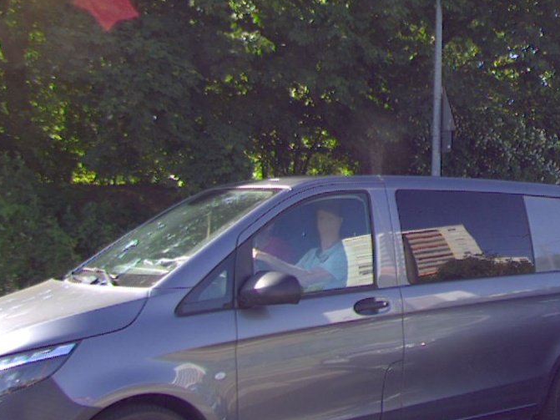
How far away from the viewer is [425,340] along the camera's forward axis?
4904 mm

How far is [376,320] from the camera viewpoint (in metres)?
4.77

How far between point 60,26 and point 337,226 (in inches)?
346

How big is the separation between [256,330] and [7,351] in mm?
1163

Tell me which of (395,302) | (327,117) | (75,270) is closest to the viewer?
(395,302)

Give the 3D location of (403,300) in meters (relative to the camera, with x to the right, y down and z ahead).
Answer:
(0.73, 0.52, 4.86)

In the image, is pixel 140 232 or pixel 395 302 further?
pixel 140 232

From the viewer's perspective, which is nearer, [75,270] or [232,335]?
[232,335]

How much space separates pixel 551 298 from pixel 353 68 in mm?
9298

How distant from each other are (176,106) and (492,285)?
8.82 metres

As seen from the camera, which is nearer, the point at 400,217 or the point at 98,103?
the point at 400,217

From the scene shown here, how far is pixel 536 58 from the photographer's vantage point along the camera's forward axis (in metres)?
14.4

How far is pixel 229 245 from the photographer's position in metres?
4.51

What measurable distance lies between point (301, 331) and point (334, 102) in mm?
11487

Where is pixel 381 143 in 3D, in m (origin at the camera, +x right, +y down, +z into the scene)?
(2.04, -1.28, 16.49)

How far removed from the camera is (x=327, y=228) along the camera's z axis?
5.17m

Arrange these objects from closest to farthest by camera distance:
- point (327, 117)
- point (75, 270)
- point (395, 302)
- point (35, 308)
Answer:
point (35, 308) → point (395, 302) → point (75, 270) → point (327, 117)

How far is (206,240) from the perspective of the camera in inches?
179

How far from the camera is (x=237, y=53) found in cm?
1340

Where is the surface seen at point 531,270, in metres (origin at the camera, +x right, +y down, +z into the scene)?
(1.68, 0.39, 5.37)

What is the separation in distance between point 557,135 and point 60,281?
17513 millimetres

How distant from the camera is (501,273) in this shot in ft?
17.3

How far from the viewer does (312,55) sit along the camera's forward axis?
14.6m
